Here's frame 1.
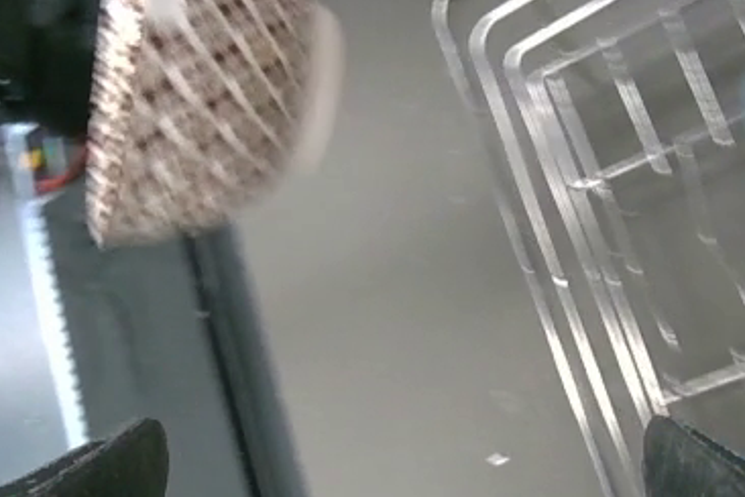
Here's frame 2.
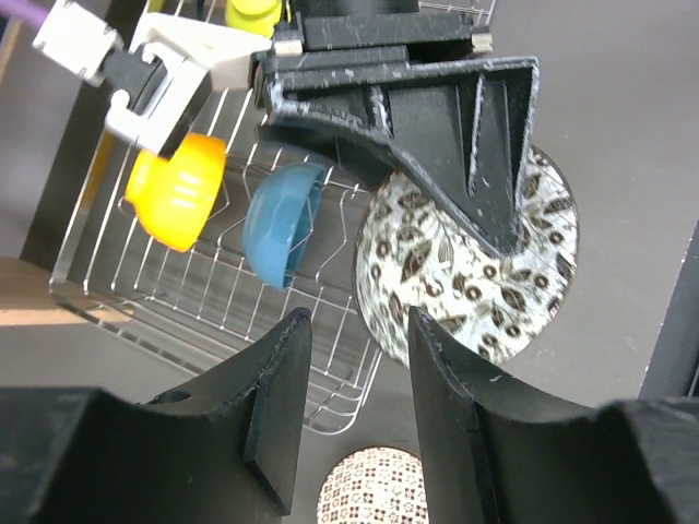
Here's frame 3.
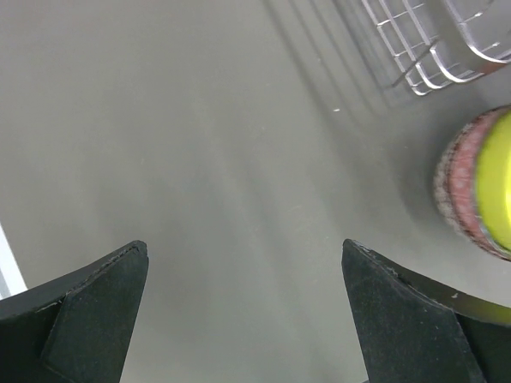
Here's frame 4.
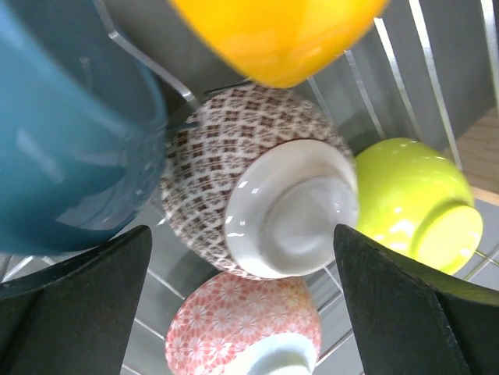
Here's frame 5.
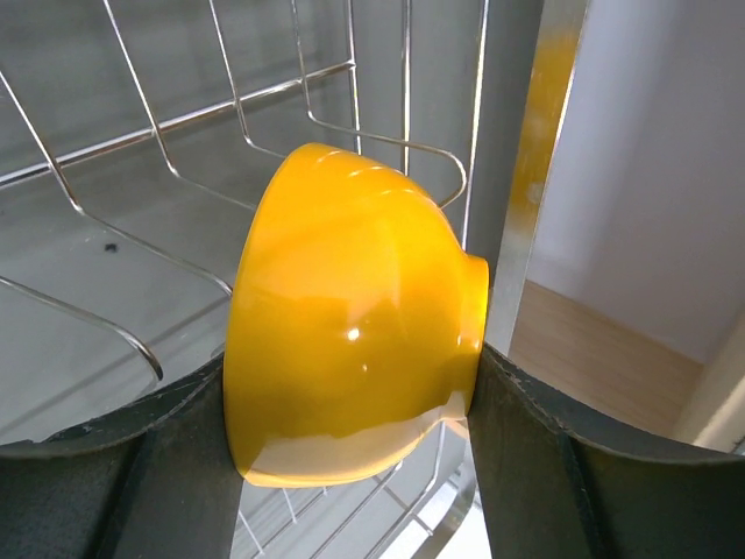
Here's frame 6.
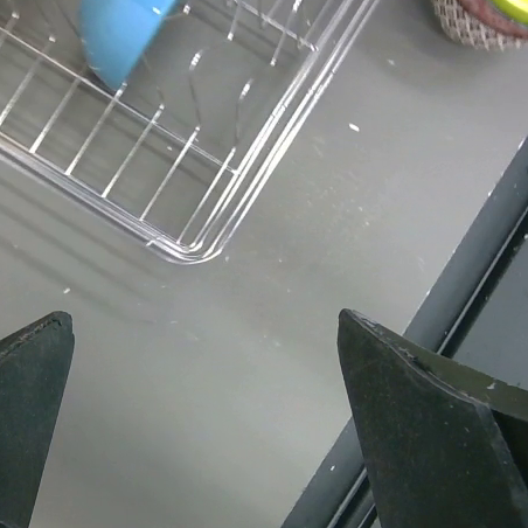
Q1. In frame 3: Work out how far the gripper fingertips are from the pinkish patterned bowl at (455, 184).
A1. 0.179 m

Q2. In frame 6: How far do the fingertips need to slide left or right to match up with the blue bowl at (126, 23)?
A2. 0.045 m left

